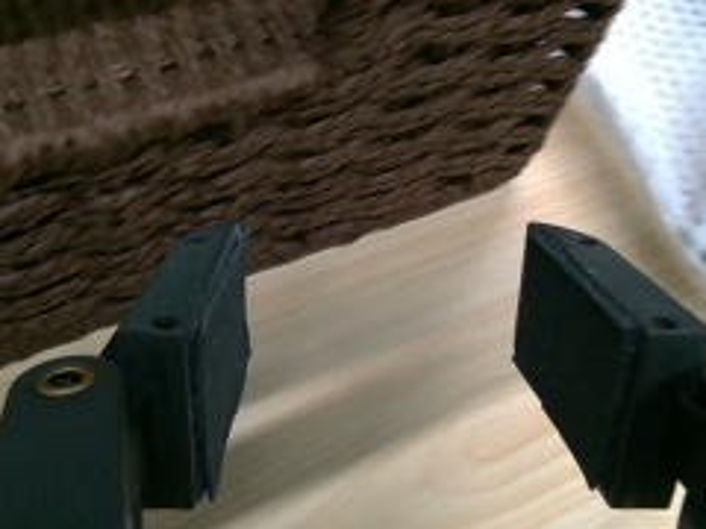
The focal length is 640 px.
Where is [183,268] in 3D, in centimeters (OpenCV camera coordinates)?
(-2.4, 0.1, 8.9)

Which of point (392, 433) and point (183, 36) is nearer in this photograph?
point (183, 36)

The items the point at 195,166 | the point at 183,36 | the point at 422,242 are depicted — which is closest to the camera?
the point at 183,36

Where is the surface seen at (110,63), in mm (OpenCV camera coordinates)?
(-40, -33, 103)

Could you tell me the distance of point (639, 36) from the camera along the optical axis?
24.8 centimetres

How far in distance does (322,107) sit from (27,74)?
58 millimetres

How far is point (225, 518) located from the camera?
0.489ft

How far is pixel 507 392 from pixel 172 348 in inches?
4.89

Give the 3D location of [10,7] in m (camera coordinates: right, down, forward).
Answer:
(-0.047, -0.035, 0.086)

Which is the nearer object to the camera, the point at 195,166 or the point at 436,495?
the point at 195,166

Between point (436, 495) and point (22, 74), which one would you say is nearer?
point (22, 74)

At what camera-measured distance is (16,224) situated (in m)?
0.12

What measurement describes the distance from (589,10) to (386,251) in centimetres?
8.4

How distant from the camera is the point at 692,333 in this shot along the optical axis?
0.08m

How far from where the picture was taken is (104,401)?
0.07 m

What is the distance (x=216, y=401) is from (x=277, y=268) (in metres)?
0.10

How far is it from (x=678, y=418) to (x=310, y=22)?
0.09 meters

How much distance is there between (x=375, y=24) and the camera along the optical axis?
0.12 m

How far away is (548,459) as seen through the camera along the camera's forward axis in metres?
0.17

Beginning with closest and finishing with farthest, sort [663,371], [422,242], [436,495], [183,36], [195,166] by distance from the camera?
[663,371], [183,36], [195,166], [436,495], [422,242]

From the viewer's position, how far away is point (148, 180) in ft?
0.42

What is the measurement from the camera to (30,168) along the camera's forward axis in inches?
4.34

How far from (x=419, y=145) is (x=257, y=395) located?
0.255ft
